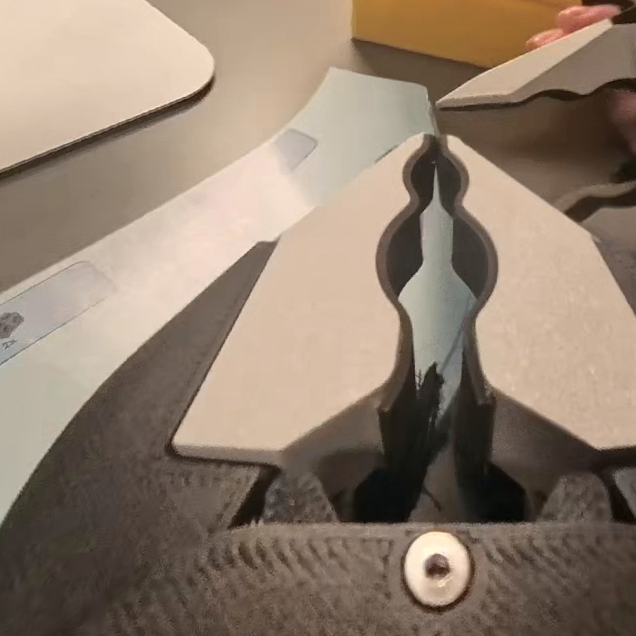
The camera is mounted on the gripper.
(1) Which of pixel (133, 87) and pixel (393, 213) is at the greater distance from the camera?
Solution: pixel (133, 87)
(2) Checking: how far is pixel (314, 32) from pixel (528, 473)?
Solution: 10.8 inches
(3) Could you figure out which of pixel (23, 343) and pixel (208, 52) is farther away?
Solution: pixel (208, 52)
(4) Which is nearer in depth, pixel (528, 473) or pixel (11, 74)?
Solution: pixel (528, 473)
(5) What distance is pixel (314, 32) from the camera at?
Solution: 11.1 inches
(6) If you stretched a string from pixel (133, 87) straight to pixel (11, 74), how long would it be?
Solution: 1.8 inches
